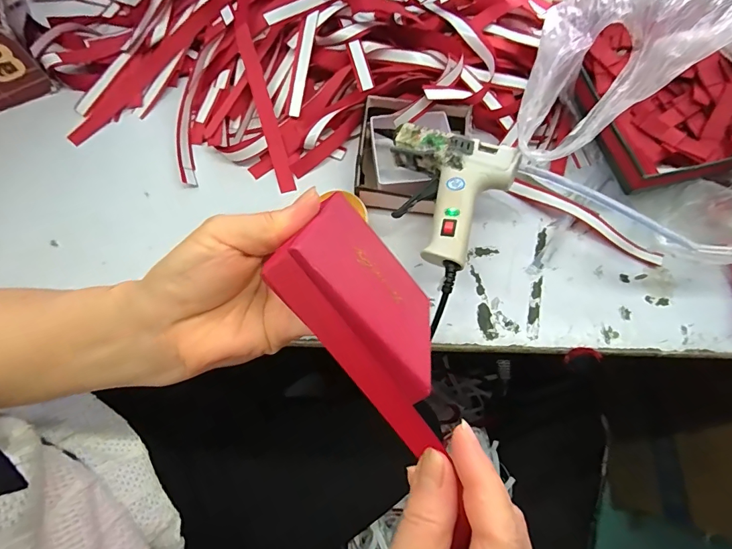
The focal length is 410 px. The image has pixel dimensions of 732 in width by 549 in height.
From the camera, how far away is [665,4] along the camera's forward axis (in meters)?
0.302

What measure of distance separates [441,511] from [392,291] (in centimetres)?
10.2

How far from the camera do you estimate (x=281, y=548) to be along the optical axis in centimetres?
41.7

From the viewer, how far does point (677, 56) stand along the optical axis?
0.955 ft

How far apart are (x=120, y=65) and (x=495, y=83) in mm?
386

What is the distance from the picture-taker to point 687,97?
38.8 centimetres

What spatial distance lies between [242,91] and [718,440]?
850 mm

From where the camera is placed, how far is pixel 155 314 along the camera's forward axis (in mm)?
190

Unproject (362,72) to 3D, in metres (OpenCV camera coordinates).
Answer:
(-0.003, -0.199, 0.407)

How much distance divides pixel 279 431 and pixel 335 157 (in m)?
0.309

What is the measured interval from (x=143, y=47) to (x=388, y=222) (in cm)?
32.1

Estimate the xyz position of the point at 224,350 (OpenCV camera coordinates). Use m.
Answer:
(-0.066, 0.036, 0.194)

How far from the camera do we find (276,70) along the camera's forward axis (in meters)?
0.423

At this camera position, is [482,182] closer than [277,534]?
Yes

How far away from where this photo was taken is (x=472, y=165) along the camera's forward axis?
13.44 inches

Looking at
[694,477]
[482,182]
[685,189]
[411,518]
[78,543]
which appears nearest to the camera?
[411,518]

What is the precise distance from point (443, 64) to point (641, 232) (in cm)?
24.7

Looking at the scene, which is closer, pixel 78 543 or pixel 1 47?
pixel 78 543

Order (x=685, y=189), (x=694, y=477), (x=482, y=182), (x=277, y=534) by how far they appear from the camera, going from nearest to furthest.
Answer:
(x=482, y=182) → (x=685, y=189) → (x=277, y=534) → (x=694, y=477)

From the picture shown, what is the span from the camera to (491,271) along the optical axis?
0.381 m

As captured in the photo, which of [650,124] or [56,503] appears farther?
[650,124]

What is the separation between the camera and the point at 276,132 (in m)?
0.417

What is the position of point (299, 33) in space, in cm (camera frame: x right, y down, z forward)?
(-6.7, -24.1, 41.3)
